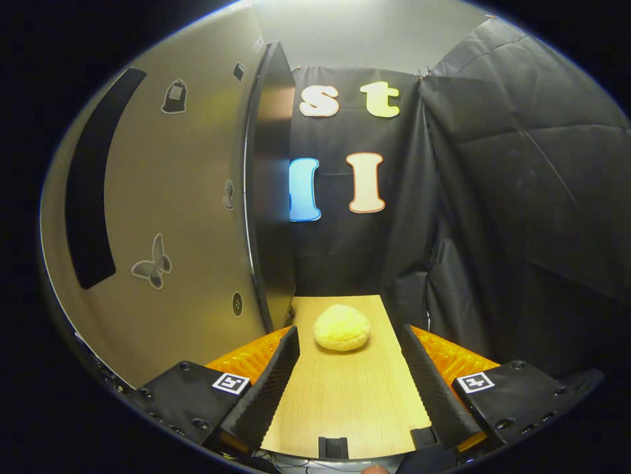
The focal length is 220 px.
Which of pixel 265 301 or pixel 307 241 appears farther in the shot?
pixel 307 241

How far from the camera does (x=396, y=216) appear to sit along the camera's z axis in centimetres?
82.4

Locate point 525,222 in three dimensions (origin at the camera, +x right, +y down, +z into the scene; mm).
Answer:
(481, -45, 297)

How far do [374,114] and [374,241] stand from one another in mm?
649

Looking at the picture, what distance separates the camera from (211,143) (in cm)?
22.2

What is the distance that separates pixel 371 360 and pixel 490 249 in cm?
49.5

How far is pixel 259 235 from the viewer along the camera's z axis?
0.380m

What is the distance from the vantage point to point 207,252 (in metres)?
0.239

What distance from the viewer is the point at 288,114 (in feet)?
1.786

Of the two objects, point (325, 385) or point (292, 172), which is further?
point (292, 172)

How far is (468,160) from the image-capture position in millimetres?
486

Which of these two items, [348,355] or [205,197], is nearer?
[205,197]

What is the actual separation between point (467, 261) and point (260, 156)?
0.726 m

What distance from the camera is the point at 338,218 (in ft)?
2.781

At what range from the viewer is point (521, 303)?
30.9cm

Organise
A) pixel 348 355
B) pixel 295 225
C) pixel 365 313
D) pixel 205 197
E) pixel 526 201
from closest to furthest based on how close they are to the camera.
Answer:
pixel 205 197 → pixel 526 201 → pixel 348 355 → pixel 365 313 → pixel 295 225

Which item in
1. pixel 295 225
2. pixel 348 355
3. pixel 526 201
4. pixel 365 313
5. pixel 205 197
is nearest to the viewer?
pixel 205 197

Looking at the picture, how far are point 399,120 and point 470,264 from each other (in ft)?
2.442

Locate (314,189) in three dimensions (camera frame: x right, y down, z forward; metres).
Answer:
(-0.008, -0.220, 0.831)

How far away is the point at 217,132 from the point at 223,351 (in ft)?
1.094

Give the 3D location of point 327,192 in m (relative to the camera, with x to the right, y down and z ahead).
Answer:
(0.046, -0.205, 0.830)

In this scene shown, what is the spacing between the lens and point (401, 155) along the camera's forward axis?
773 millimetres

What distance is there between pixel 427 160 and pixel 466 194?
0.275m
